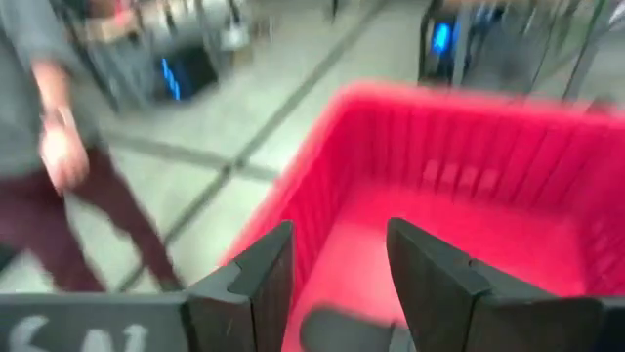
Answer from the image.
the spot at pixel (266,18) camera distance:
4.46 metres
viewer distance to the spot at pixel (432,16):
2.24 metres
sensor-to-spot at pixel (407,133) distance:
0.56 metres
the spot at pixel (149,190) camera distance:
2.27 metres
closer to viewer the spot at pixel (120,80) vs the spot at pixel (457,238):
the spot at pixel (457,238)
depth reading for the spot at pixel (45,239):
0.96 metres
